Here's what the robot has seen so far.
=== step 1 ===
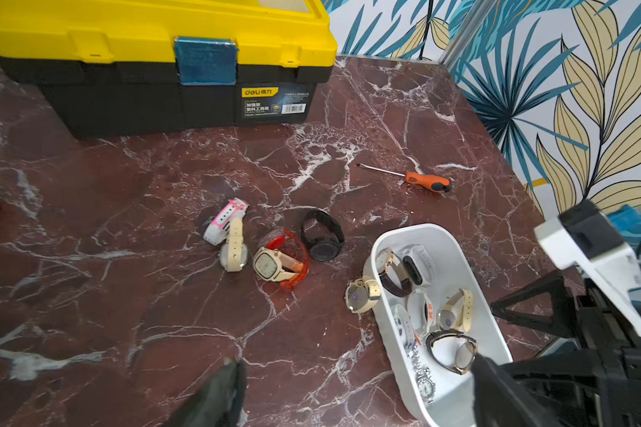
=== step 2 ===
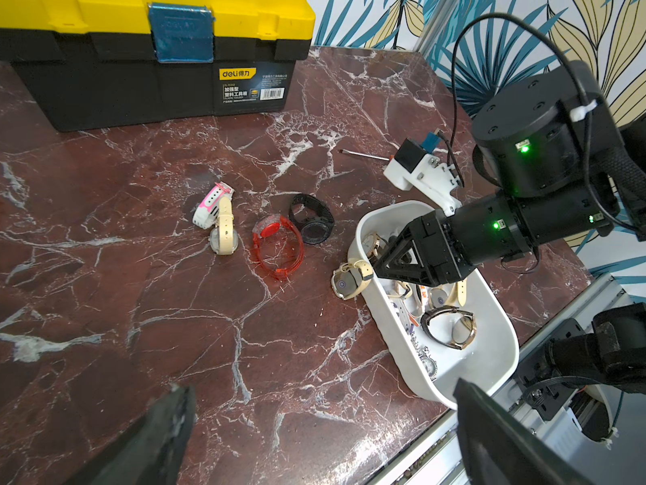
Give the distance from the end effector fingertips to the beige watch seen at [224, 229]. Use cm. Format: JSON {"result_cm": 23.8}
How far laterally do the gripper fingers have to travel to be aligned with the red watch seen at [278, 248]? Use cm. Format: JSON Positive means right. {"right_cm": -6.3}
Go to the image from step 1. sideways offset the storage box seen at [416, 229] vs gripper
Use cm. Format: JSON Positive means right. {"right_cm": 9.3}
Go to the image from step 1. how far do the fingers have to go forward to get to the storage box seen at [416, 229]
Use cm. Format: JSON {"result_cm": 31.2}
